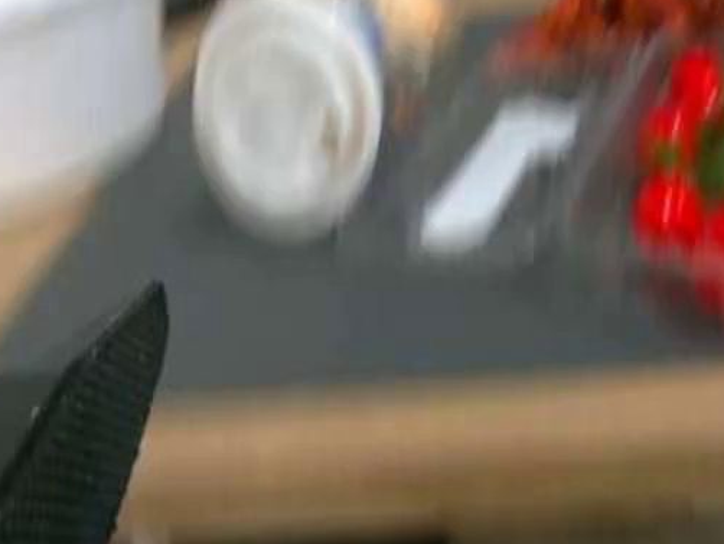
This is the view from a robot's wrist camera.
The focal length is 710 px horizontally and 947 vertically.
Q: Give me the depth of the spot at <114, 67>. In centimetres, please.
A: It's 41.7cm away.
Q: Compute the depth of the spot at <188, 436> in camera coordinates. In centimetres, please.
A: Estimated at 25.1cm.
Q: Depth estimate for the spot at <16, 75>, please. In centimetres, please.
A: Looks like 37.6cm.
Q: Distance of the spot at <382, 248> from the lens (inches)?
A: I'd say 12.4in.
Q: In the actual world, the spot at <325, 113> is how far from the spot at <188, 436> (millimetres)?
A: Somewhere around 125mm.
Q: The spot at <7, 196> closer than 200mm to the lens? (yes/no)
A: No.
